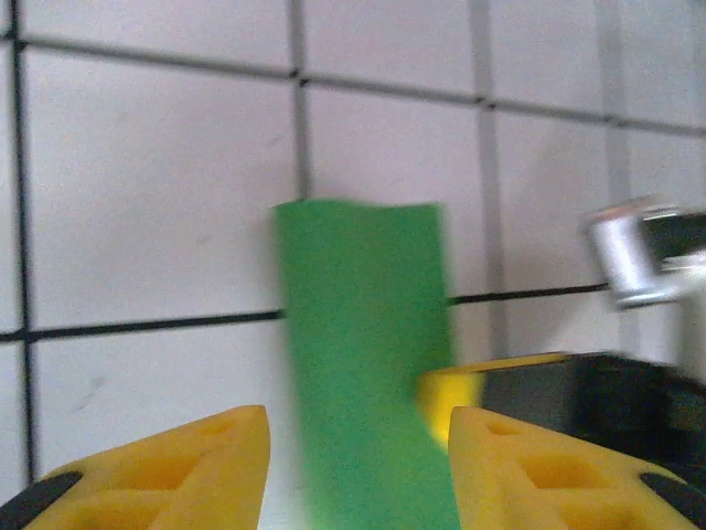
The Euclidean distance from the gripper fingertips to the green sheet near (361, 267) is 4.2 inches.
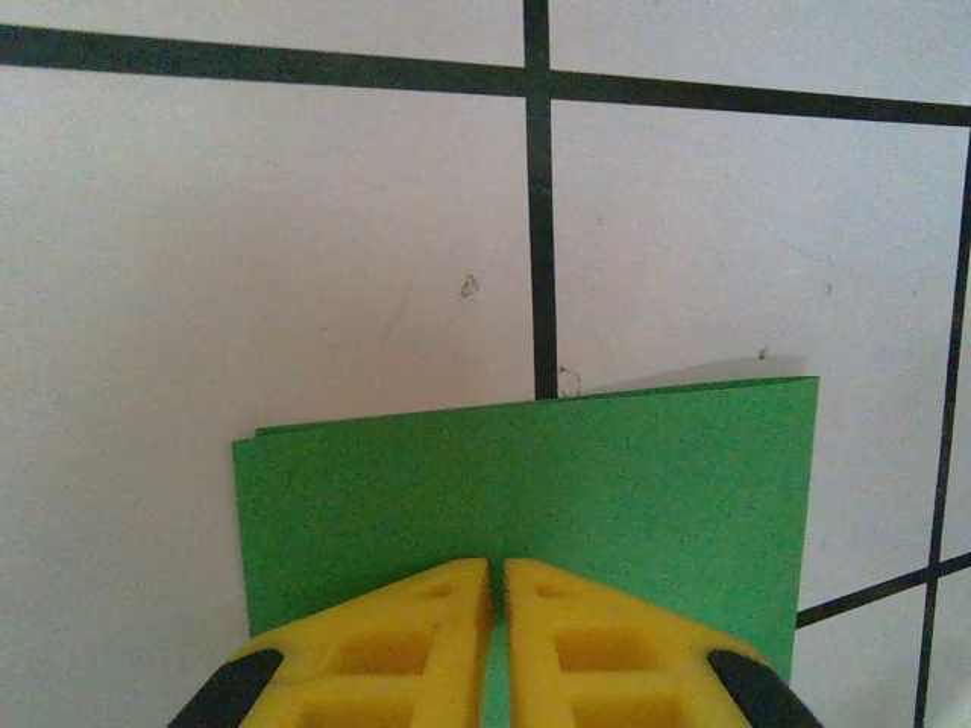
The Euclidean distance from the gripper fingertips to the green sheet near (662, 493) is 1.3 inches.
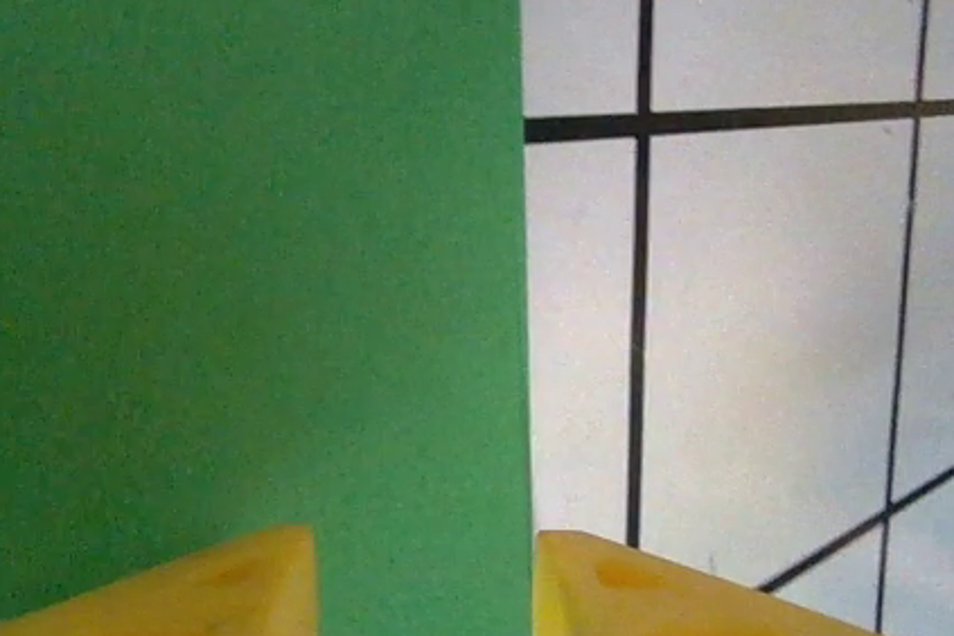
The Euclidean distance from the gripper fingertips to the green sheet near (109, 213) is 2.0 inches.
